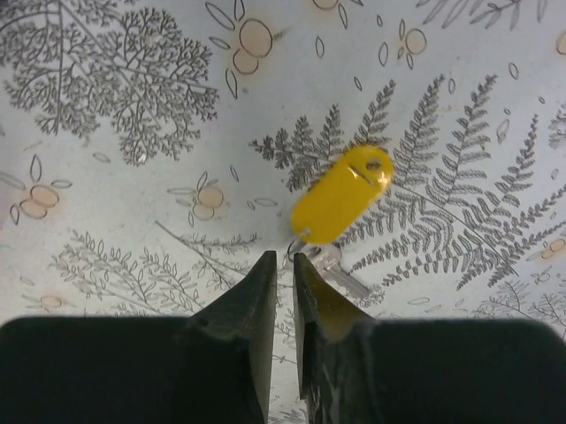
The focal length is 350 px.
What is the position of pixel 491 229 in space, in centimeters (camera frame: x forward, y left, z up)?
(16.5, -9.9, -0.6)

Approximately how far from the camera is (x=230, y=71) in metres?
0.11

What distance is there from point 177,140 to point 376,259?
10.5 cm

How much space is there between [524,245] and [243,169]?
0.15 m

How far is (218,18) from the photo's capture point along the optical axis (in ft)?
0.33

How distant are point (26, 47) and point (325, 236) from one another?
119 millimetres

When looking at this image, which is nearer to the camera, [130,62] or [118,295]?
[130,62]

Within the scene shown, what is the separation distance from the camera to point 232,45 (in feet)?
0.35

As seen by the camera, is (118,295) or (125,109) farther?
(118,295)

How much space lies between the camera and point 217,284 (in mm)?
164

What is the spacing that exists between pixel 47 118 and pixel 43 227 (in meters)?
0.05

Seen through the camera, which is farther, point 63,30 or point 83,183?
point 83,183

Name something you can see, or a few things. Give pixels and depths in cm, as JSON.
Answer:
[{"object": "yellow key", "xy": [340, 205], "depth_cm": 14.0}]

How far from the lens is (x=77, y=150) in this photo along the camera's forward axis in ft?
0.39

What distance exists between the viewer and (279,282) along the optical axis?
168 mm

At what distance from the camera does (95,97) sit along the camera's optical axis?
110 mm

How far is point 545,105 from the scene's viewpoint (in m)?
0.13

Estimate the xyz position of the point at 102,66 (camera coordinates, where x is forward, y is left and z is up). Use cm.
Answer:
(10.5, 5.6, 4.6)
